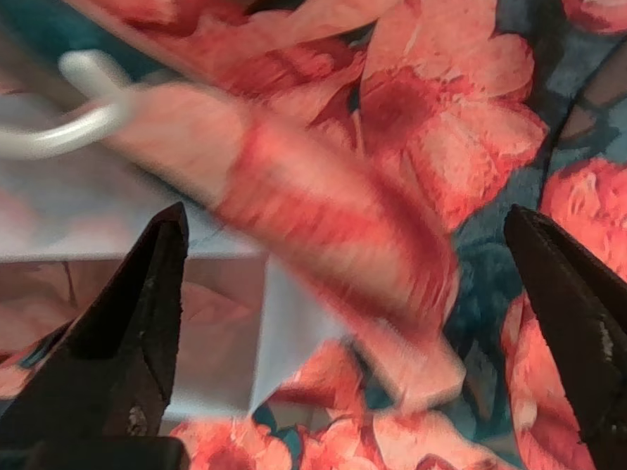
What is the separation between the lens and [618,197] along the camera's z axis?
0.518ft

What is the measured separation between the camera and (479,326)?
185 millimetres

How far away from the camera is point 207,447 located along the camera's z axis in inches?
11.81

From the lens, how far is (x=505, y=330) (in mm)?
177

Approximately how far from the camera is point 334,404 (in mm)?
244

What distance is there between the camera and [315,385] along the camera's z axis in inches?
9.88

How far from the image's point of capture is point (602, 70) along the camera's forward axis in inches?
6.15

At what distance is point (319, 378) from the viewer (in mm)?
249
